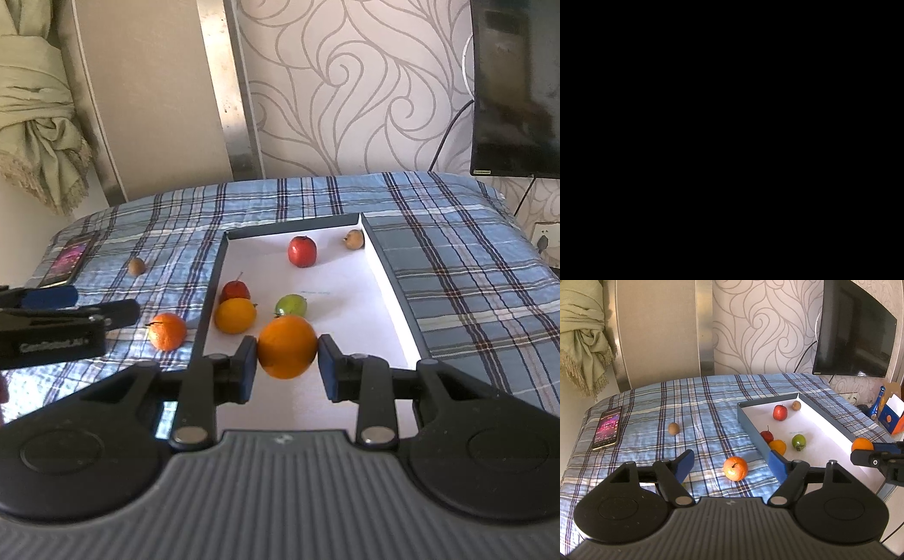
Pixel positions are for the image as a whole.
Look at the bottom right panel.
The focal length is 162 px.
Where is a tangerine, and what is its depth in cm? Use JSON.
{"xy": [735, 468], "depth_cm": 22.3}
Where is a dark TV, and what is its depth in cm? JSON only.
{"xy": [854, 330], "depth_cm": 55.3}
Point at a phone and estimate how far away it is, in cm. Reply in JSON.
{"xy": [608, 427], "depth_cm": 31.1}
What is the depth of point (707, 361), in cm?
54.9
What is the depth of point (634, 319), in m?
0.40
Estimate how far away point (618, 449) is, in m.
0.27
